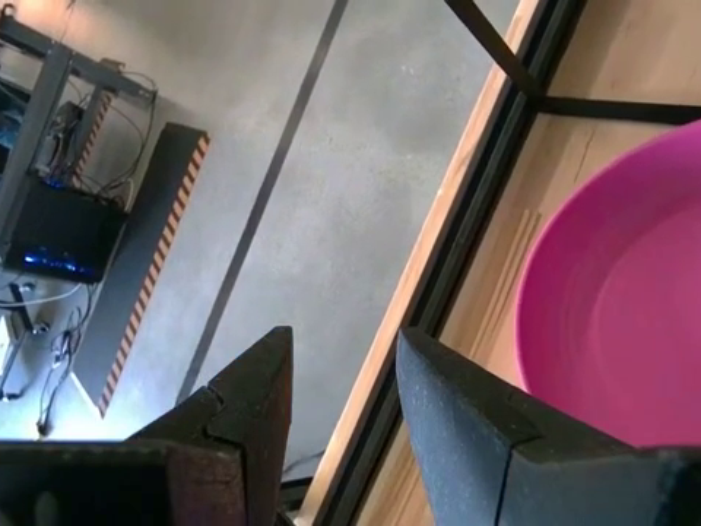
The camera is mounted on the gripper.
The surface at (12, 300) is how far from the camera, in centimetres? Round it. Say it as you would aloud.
two hundred ninety-seven centimetres
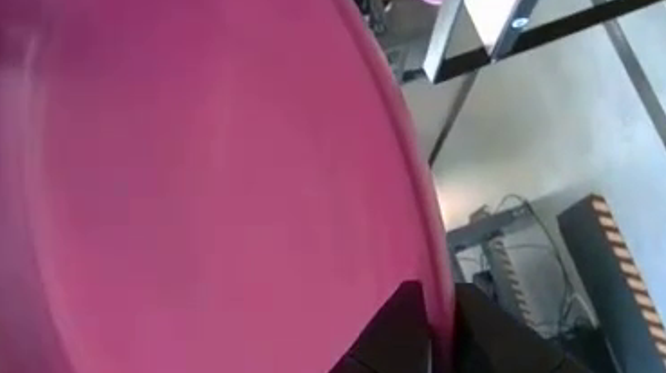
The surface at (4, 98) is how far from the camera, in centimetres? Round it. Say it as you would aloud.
nineteen centimetres
